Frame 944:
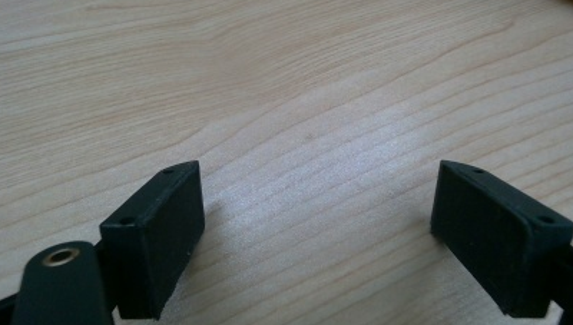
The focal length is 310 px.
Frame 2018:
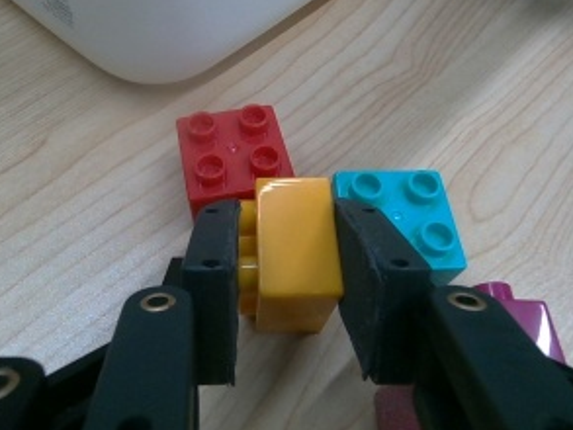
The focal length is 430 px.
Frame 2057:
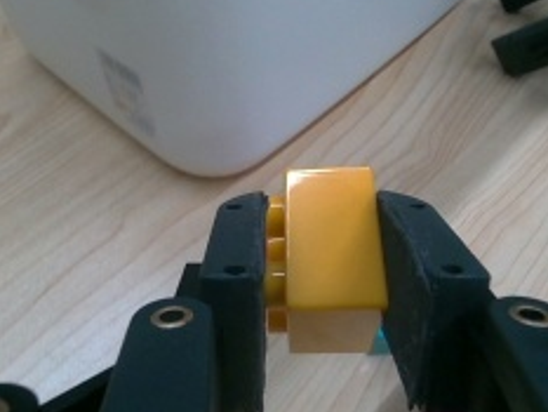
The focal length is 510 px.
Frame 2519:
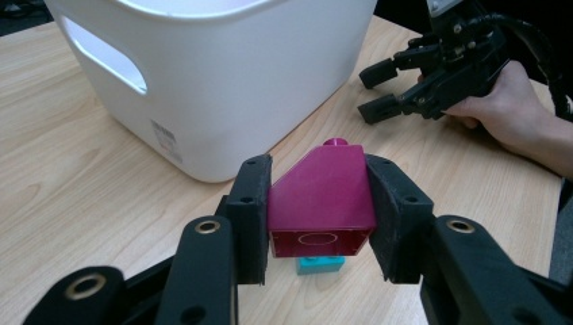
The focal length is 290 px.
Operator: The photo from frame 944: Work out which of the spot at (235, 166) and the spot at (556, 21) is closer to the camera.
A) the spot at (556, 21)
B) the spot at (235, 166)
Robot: B
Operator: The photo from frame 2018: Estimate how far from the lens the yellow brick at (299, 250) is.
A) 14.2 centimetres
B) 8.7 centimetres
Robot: B
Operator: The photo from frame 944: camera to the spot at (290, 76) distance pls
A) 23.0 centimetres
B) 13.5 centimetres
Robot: B
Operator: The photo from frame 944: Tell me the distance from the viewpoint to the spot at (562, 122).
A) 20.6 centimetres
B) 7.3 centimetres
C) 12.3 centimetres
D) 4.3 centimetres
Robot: C
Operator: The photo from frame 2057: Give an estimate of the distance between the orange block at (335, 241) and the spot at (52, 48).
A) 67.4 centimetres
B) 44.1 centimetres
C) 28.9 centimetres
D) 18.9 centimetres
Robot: D
